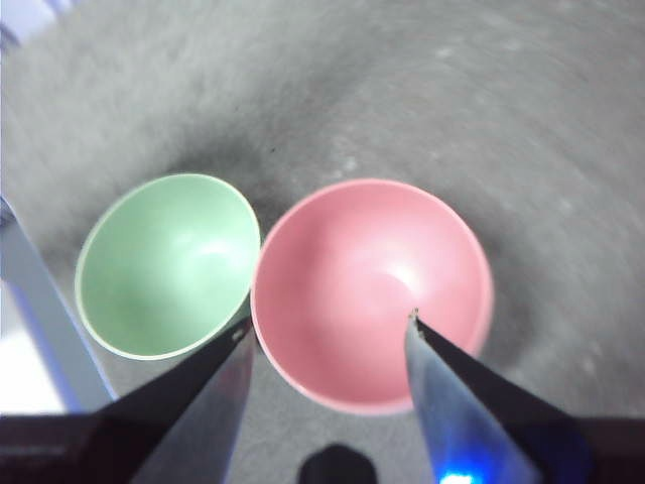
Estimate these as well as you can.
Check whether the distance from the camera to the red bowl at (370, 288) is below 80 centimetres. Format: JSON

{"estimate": true}

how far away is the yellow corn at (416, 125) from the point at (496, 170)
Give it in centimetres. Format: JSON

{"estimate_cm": null}

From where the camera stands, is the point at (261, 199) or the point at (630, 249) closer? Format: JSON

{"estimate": "point at (630, 249)"}

